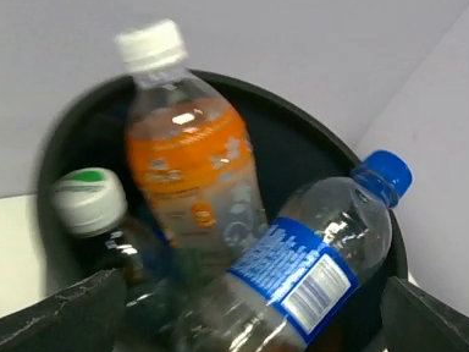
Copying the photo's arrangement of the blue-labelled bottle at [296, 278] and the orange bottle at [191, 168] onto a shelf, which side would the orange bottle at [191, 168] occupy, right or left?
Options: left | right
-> left
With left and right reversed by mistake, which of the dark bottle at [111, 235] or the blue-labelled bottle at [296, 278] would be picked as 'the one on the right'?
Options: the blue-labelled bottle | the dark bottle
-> the dark bottle
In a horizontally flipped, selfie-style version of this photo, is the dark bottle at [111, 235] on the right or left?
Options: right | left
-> right
